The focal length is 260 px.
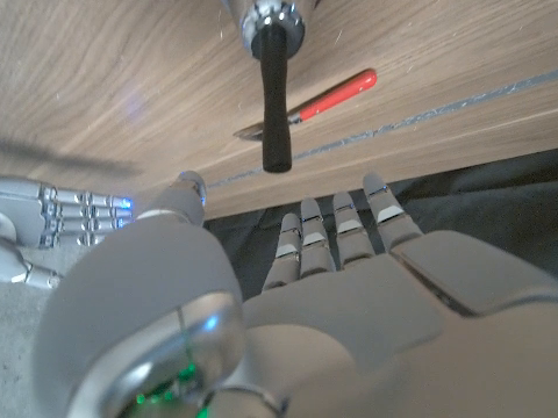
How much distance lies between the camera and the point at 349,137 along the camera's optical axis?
38.7 cm

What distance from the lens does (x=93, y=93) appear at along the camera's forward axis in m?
0.271

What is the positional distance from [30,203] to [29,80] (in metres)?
0.169

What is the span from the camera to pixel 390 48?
0.233 metres

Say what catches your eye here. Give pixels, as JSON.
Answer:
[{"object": "handbell", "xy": [276, 93]}]

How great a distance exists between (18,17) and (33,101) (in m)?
0.118

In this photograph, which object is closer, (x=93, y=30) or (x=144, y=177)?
(x=93, y=30)

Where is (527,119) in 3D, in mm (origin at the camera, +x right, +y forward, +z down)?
(336, 358, -112)

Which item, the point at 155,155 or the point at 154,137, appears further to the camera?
the point at 155,155

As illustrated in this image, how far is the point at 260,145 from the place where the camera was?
402 mm

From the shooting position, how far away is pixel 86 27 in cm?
20.0

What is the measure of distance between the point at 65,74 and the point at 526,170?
2.289 feet

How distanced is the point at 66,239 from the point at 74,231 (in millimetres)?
14

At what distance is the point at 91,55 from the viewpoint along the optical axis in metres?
0.224

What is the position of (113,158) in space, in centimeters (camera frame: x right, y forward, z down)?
(-27.3, 42.4, -7.6)

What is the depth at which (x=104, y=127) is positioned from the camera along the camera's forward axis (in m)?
0.335

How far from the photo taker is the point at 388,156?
460mm

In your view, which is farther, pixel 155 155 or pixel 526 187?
pixel 526 187
